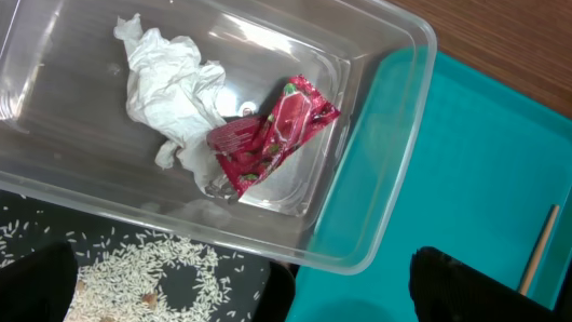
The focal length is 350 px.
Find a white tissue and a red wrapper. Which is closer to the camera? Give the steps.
White tissue: pixel (173, 85), depth: about 26.2 cm
Red wrapper: pixel (255, 142), depth: about 28.8 cm
Compare the depths: 26.2 < 28.8
Closer: white tissue
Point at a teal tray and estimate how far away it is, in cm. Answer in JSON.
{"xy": [499, 165], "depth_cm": 38.5}
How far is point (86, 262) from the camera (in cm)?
29.9
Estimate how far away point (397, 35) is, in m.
0.257
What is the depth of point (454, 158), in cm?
37.3
